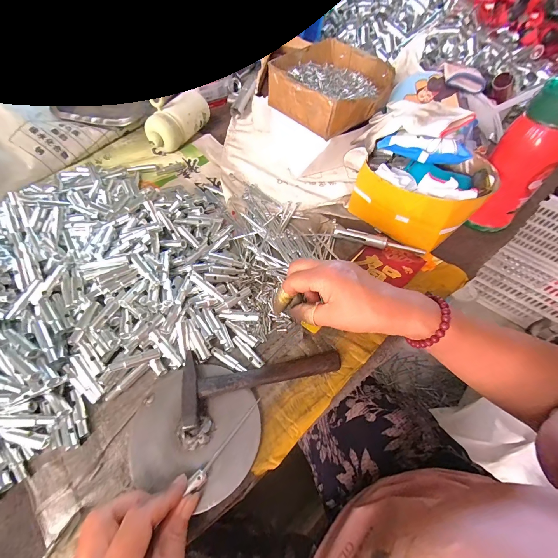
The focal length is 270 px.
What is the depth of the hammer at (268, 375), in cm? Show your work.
Edges: (182, 370), (340, 367)
Actual size across the line of sight ≈ 17.2 cm
Size in the image = √((340 - 182)² + (370 - 367)²) = 158 px
Distance from the camera = focal length · actual size / size in the image = 270 · 17.2 / 158 = 29.4 cm
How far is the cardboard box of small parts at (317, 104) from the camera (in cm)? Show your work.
Edges: (267, 86), (393, 86)
Actual size across the line of sight ≈ 21.4 cm
Size in the image = 393 - 267 = 126 px
Distance from the camera = focal length · actual size / size in the image = 270 · 21.4 / 126 = 45.9 cm
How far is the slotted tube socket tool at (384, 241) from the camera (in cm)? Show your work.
Edges: (333, 229), (426, 254)
Actual size across the line of sight ≈ 15.0 cm
Size in the image = √((426 - 333)² + (254 - 229)²) = 96 px
Distance from the camera = focal length · actual size / size in the image = 270 · 15.0 / 96 = 42.2 cm
